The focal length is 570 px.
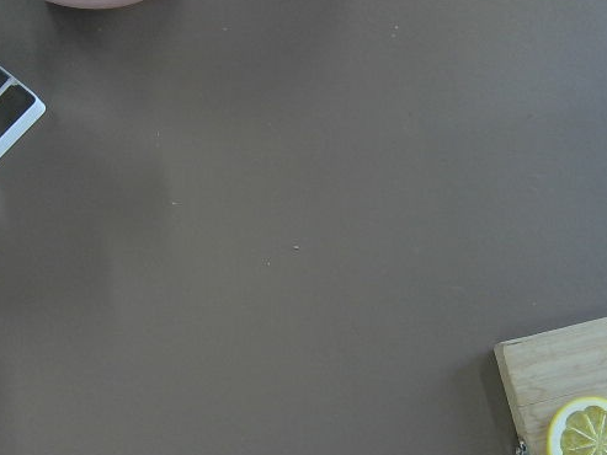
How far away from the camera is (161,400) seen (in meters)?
0.368

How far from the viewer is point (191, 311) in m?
0.382

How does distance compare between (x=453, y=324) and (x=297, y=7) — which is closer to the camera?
(x=453, y=324)

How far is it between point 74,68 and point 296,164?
6.92 inches

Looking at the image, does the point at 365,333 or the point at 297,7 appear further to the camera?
the point at 297,7

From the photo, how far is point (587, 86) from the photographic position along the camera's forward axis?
430 millimetres

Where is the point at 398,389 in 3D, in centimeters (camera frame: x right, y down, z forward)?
(6.3, 10.7, 37.5)

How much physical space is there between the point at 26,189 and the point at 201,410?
7.63 inches

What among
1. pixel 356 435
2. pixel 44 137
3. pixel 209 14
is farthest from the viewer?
pixel 209 14

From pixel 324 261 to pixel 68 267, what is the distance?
0.569 feet

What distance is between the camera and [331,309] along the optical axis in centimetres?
38.5

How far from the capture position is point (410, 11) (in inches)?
17.29

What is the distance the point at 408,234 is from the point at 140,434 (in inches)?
8.73

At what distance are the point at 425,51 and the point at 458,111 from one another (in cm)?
5.3

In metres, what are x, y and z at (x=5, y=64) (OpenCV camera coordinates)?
(-0.216, -0.118, 0.418)

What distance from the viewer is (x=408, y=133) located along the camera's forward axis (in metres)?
0.416

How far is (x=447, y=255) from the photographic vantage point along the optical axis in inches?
15.61

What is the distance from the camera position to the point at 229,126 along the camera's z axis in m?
0.413

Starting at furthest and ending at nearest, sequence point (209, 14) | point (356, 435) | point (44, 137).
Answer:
1. point (209, 14)
2. point (44, 137)
3. point (356, 435)

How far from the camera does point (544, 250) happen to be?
1.312 feet

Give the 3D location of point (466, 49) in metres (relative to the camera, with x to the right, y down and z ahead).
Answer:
(0.121, -0.133, 0.433)

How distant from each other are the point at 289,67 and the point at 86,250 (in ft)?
0.639

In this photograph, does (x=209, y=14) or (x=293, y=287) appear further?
(x=209, y=14)
